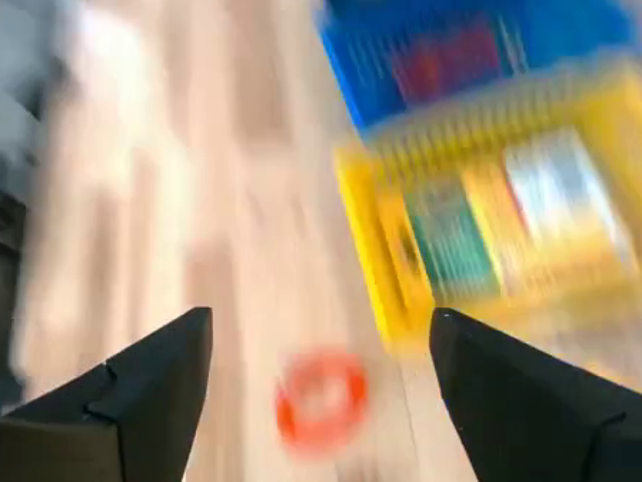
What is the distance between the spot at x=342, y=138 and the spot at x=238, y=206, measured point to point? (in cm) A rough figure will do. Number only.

9

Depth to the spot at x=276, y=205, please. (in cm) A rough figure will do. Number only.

33

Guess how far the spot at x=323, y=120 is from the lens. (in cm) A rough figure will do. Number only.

35

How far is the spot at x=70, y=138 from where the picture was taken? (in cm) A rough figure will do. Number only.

41

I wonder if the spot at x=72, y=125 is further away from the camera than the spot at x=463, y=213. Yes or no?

Yes.

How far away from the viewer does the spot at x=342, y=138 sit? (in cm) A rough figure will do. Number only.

34

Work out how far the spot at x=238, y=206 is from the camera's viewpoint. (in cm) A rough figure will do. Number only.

34

